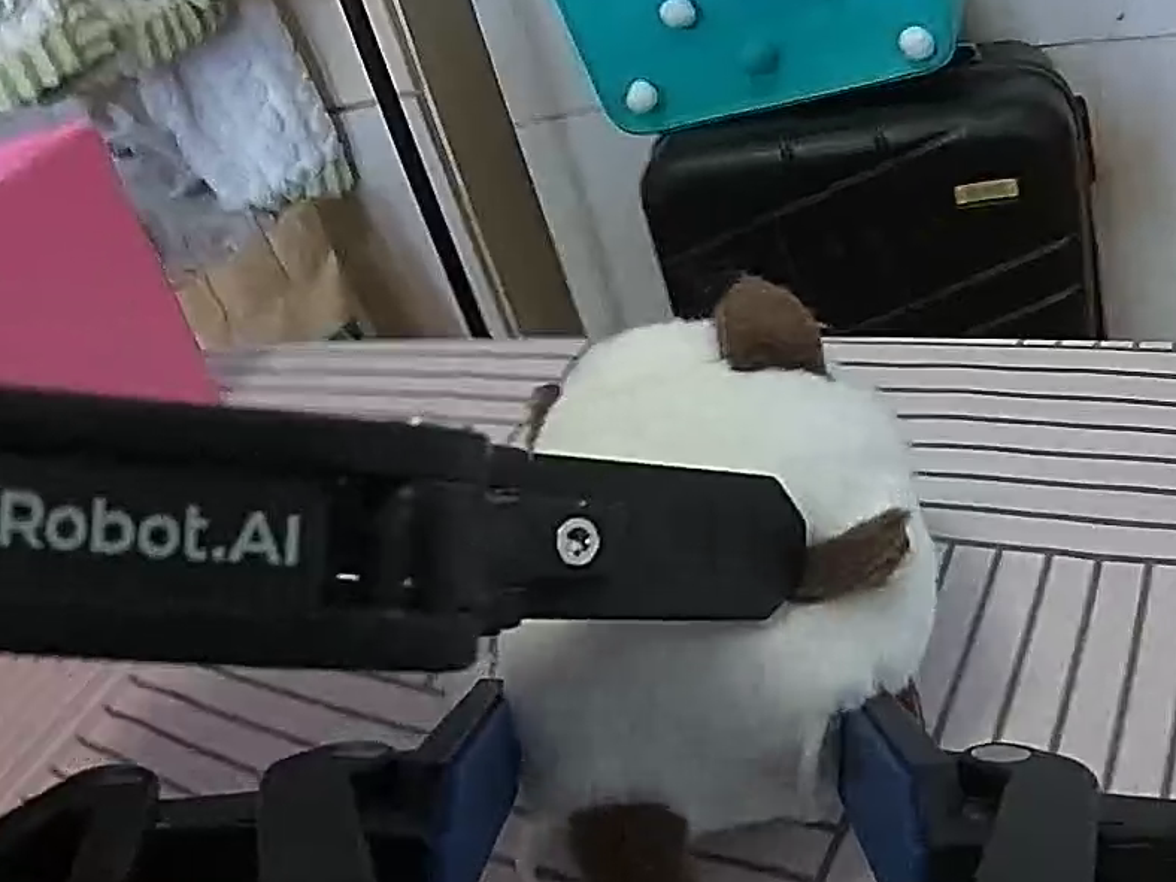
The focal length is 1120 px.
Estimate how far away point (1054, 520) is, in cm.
20.8
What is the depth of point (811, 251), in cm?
82.8
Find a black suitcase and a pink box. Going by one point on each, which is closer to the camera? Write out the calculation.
Black suitcase: at (930, 205), depth: about 78.1 cm
Pink box: at (11, 266), depth: about 28.2 cm
Depths: 28.2 < 78.1
Closer: pink box
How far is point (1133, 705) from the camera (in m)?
0.167
